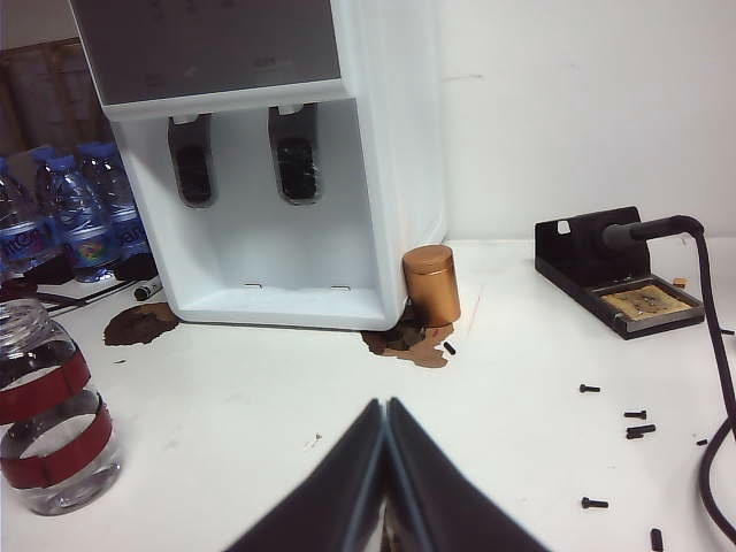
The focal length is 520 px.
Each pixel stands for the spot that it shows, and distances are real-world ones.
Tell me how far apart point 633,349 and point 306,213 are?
302mm

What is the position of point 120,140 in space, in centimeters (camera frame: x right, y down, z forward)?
(-23.3, -12.2, 48.1)

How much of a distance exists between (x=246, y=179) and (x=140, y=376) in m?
0.202

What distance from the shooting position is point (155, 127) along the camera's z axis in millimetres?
480

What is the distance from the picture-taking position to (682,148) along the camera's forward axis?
0.565m

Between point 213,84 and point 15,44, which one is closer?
point 213,84

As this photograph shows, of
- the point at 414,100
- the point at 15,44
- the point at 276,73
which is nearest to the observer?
the point at 276,73

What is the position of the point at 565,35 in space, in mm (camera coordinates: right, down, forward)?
(199, -250, 549)

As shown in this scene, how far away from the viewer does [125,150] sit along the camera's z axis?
0.483m

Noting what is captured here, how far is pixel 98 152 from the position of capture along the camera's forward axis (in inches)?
29.40

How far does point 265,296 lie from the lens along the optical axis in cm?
55.1

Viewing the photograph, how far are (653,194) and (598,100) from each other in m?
0.125

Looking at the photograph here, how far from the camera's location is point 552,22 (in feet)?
1.796

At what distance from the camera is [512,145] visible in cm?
61.3

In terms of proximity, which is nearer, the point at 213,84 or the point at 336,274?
the point at 213,84

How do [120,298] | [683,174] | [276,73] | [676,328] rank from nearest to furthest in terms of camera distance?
[276,73] < [676,328] < [683,174] < [120,298]

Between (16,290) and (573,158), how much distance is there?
73.3 cm

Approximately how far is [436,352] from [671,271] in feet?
0.881

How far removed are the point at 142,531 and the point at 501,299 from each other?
0.358 metres

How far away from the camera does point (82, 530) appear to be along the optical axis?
12.63 inches

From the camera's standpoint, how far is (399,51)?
0.456 m

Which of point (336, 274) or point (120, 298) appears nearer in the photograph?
point (336, 274)

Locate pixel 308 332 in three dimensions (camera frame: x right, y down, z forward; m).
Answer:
(-0.063, 0.056, 0.502)
